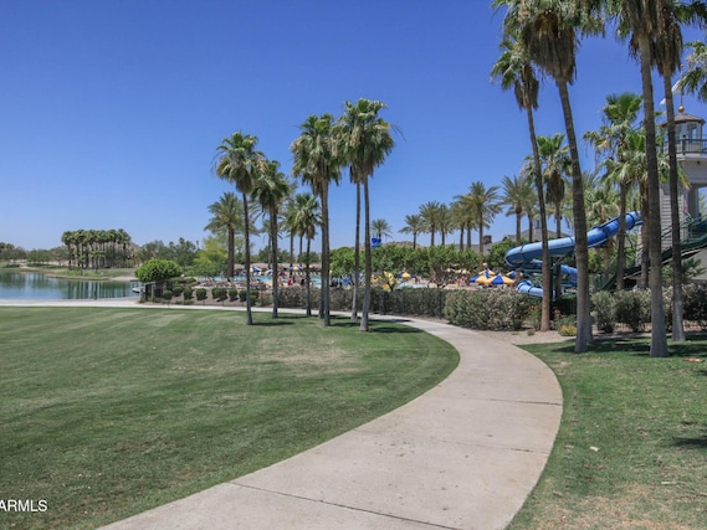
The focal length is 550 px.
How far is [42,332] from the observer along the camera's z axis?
2522 centimetres

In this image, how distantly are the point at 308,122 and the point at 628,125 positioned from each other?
15316mm

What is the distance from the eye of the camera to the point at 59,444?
6.93m

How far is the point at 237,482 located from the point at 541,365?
10.2 m

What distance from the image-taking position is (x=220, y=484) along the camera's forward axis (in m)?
5.44

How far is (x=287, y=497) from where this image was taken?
16.8 ft

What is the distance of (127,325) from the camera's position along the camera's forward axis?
28869mm

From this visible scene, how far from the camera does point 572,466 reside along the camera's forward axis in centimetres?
601

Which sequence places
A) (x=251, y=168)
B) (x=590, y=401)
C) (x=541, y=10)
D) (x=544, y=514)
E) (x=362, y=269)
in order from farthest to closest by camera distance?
(x=362, y=269), (x=251, y=168), (x=541, y=10), (x=590, y=401), (x=544, y=514)

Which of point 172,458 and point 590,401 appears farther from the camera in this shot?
point 590,401

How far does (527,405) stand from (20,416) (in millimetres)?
8145

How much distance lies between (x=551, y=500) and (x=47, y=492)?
4709 millimetres

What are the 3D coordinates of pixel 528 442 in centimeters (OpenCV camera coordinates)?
(222, 225, 700)

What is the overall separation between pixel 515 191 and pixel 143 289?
4075 cm

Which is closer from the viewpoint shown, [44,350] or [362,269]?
[44,350]

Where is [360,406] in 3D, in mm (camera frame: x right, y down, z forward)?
(127, 2395, 9351)

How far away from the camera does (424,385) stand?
11432mm

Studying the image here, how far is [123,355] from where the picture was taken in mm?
17322

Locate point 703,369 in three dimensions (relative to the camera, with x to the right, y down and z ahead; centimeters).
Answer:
(738, 220, 1162)

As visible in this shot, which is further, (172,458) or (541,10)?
(541,10)

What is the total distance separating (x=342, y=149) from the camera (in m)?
25.5

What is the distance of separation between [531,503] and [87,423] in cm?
629

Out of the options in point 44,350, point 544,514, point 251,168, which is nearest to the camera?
point 544,514
